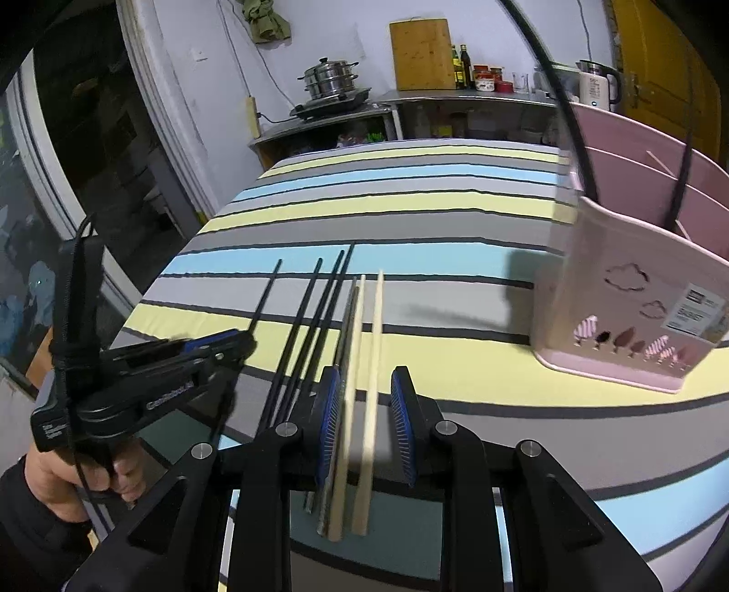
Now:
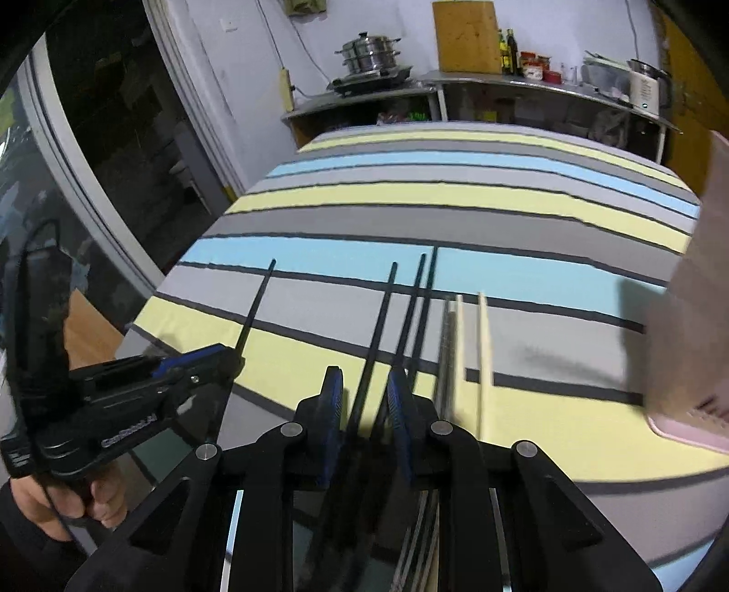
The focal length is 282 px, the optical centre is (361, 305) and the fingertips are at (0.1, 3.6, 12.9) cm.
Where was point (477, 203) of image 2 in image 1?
[392, 208]
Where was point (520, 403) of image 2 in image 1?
[405, 344]
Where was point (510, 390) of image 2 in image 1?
[398, 335]
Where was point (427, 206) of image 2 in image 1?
[352, 215]
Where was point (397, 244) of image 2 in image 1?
[325, 245]
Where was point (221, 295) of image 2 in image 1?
[195, 295]
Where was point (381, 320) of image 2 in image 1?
[306, 299]
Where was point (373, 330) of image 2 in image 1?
[299, 306]
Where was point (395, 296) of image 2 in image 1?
[318, 281]
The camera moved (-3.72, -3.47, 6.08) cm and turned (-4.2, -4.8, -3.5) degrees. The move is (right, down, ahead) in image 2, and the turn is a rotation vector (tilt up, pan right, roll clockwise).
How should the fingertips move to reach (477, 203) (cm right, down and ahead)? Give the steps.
Match in image 1: (392, 208)
Lens distortion: too large to triangulate
Estimated depth: about 22.6 cm
Right of the camera: about 10.4 cm
Down from the camera: about -9.2 cm
Offset = (right, down, depth) - fingertips = (10.4, -9.2, 22.6) - (0.1, 3.6, 12.9) = (10.3, -12.8, 9.7) cm
Is that point where the fingertips would close? no
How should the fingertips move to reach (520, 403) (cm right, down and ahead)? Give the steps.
Match in image 1: (405, 344)
Lens distortion: too large to triangulate
Estimated depth: about 11.8 cm
Right of the camera: about 7.9 cm
Down from the camera: about 4.9 cm
Offset = (right, down, depth) - fingertips = (7.9, 4.9, 11.8) - (0.1, 3.6, 12.9) = (7.8, 1.3, -1.1) cm
Is that point where the fingertips would close? no
